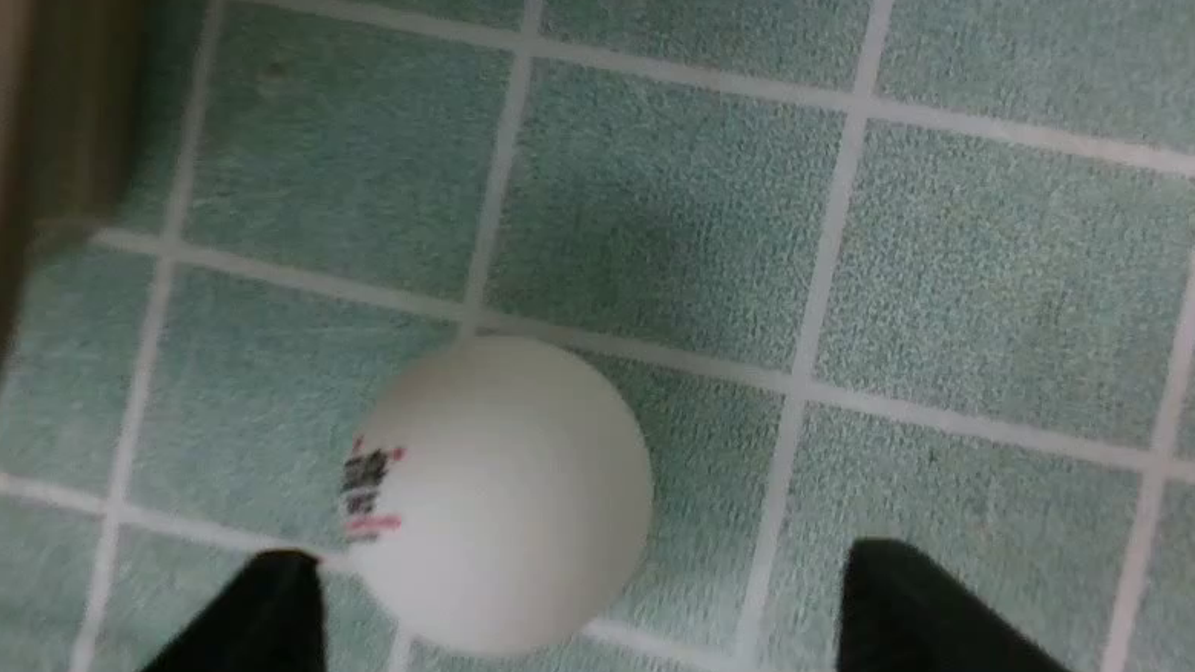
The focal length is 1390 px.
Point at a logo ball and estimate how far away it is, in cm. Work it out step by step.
Location: (500, 495)
Edge pixels: (473, 655), (521, 337)
Span in the image = sqrt((521 - 473)**2 + (655 - 337)**2) = 322 px
Real span ~ 4.0 cm
Distance = focal length * real span / span in the image = 1390 * 4.0 / 322 = 17.3 cm
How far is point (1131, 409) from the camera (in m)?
0.194
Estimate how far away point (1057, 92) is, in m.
0.197
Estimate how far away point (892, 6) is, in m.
0.201
